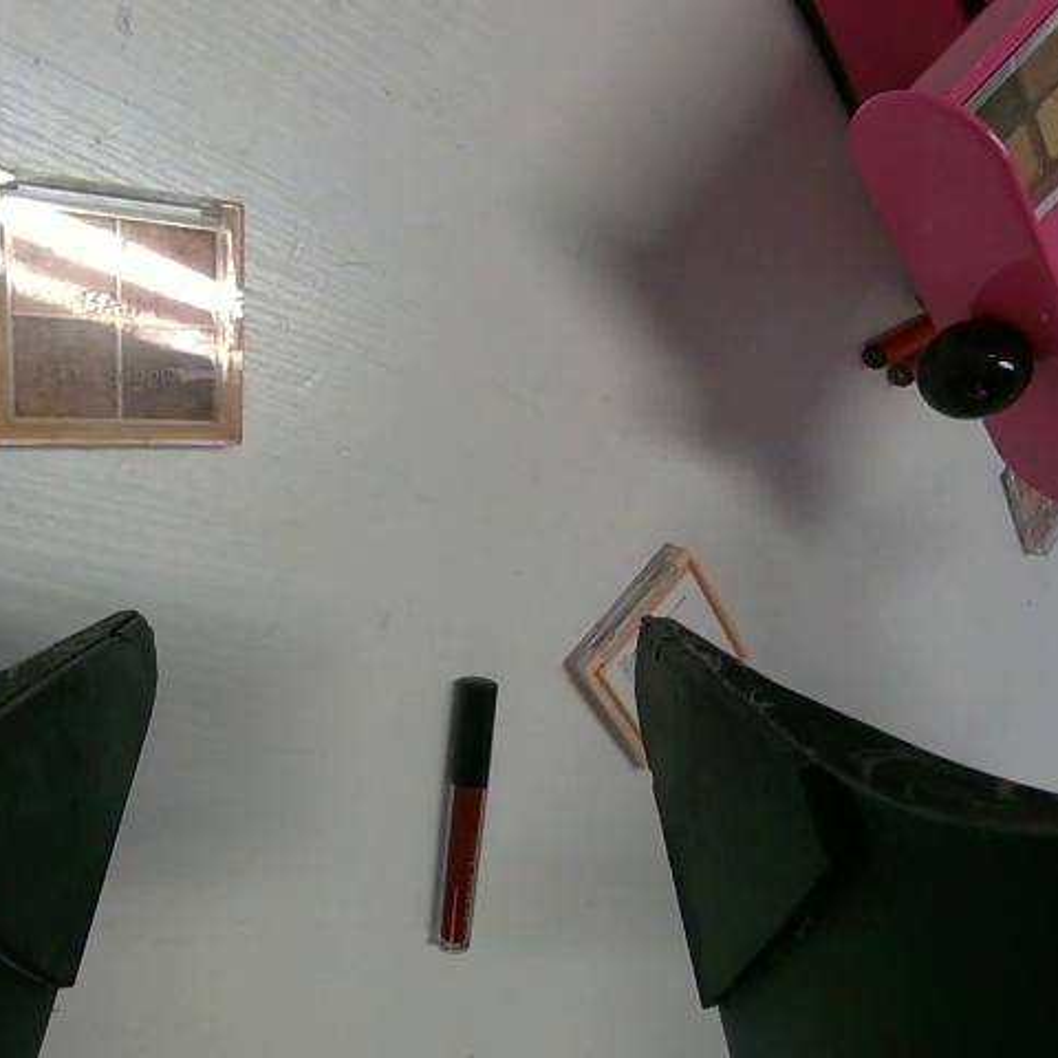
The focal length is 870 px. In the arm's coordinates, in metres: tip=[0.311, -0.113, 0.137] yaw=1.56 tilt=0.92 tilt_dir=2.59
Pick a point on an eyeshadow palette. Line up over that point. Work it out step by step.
Eyeshadow palette: at (113, 285)
Where the gripper would land: (171, 548)
Gap right in the image ≈ -0.014 m
Gap up in the image ≈ 0.074 m
Image right, in the arm's axes = (cos(yaw), sin(yaw)) = (cos(1.56), sin(1.56)) = (0.011, 1.000)
Image up, in the arm's axes = (-sin(yaw), cos(yaw)) = (-1.000, 0.011)
Move = gap right * image right + gap up * image up = -0.014 * (0.011, 1.000) + 0.074 * (-1.000, 0.011) = (-0.074, -0.013) m
Target = tip + move = (0.311, -0.113) + (-0.074, -0.013) = (0.237, -0.126) m
Distance to move = sqrt((-0.074)^2 + (-0.013)^2) = 0.075 m
Lined up already (within 0.02 m)? 0.075 >= 0.02, so no
